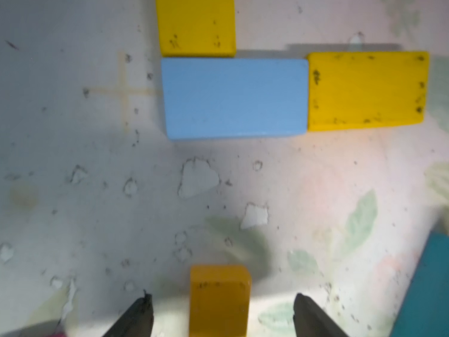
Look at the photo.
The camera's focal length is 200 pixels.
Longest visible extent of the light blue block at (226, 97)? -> Around 58 millimetres long.
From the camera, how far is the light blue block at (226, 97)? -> The depth is 79 millimetres.
